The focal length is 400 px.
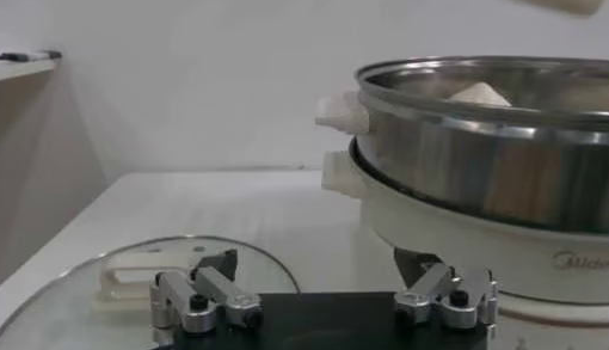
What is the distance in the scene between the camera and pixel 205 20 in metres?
0.651

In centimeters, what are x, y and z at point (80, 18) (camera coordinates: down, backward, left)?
(-26.7, -65.1, 38.2)

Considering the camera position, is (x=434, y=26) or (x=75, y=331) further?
(x=434, y=26)

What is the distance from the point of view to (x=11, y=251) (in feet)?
2.701

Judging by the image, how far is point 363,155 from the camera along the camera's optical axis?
352 mm

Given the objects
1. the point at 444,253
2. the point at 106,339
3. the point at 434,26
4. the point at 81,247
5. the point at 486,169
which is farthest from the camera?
the point at 434,26

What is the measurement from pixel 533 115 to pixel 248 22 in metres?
0.529

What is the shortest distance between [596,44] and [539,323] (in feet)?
1.893

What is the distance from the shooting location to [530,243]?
0.813 feet

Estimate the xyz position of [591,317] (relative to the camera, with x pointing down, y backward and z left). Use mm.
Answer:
(91, -260, -185)

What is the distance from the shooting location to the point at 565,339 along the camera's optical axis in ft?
0.871

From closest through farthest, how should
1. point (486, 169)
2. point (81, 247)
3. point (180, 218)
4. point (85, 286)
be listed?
point (486, 169), point (85, 286), point (81, 247), point (180, 218)

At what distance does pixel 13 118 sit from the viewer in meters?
0.715

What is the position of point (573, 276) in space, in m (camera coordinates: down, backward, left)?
(0.063, -0.251, -0.168)

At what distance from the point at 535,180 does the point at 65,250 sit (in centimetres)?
52.6

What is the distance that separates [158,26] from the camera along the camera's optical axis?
65.5cm

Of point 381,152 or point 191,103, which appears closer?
point 381,152

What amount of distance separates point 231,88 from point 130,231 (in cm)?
29.7

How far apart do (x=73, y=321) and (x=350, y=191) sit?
299mm

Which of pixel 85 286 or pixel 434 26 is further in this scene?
pixel 434 26

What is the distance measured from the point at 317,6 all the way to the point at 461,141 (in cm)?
47.4

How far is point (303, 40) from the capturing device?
0.661m

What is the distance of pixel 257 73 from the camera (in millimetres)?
682
